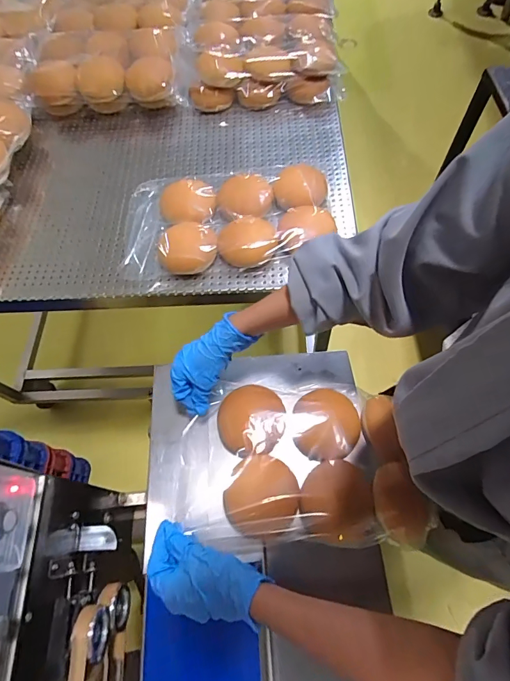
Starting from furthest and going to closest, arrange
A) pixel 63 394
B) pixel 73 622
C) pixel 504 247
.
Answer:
pixel 63 394 → pixel 73 622 → pixel 504 247

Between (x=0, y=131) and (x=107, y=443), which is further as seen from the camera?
(x=107, y=443)

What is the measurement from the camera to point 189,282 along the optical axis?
634 mm

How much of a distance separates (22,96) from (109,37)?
8.49 inches

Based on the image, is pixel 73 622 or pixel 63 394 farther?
pixel 63 394

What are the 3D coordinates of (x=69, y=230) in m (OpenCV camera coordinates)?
(-0.331, -0.196, 0.707)

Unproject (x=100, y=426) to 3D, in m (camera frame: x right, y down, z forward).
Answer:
(-0.571, 0.318, 1.485)

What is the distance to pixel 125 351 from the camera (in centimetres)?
131.0

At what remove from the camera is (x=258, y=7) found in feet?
2.689

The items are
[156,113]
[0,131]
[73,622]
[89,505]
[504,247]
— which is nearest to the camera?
[504,247]

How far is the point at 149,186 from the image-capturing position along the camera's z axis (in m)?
0.678

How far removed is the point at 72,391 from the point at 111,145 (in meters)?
0.792

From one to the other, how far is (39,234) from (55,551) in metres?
0.522

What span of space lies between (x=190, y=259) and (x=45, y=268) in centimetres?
25.4

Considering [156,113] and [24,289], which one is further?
[156,113]

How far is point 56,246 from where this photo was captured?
691mm

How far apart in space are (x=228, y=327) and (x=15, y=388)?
3.650 feet

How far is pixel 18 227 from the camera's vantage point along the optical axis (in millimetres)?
721

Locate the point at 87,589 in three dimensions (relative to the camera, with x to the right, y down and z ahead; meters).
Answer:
(-0.199, 0.297, 0.489)

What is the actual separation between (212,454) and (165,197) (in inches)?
16.80

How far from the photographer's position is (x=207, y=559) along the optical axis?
414 millimetres

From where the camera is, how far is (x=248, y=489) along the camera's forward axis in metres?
0.492

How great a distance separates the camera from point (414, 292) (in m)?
0.390
